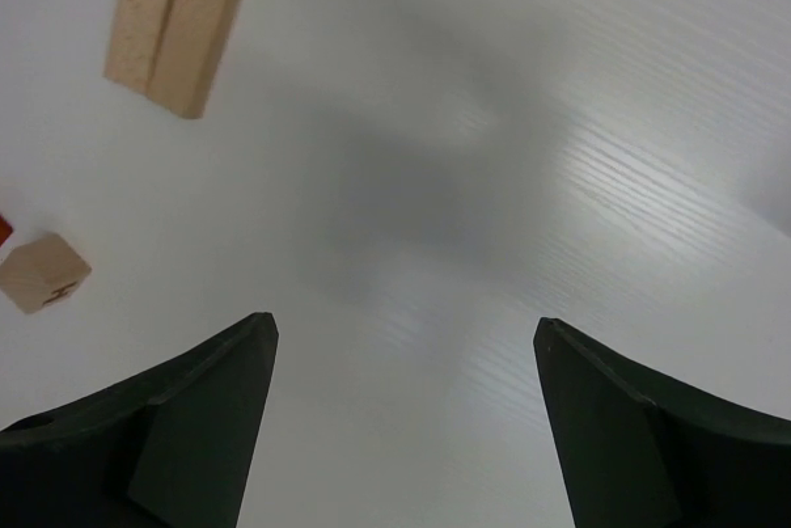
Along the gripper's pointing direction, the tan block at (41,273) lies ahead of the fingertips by 9.9 centimeters.
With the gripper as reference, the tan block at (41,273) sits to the left.
